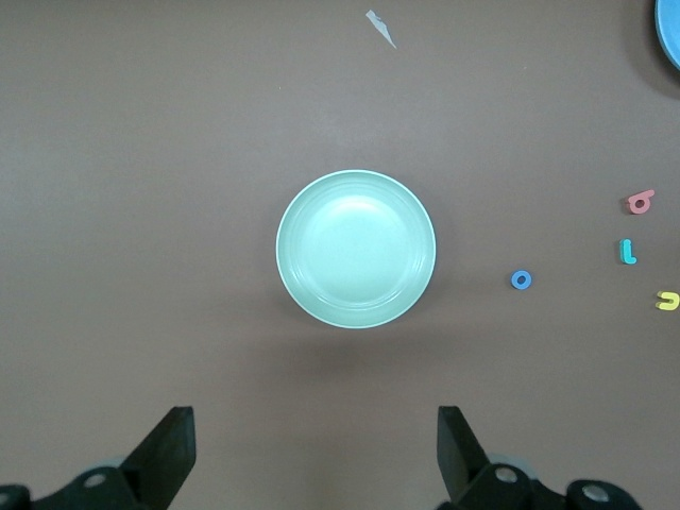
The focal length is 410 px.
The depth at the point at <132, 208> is 0.535 metres.
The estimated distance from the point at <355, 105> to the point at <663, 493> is 0.669 metres.
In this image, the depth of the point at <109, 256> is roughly 0.544 metres.
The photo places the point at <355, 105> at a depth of 0.509 metres.
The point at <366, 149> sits 0.516 metres from the camera.
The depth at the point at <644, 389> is 0.547 metres.
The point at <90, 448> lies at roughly 0.583 metres from the camera.
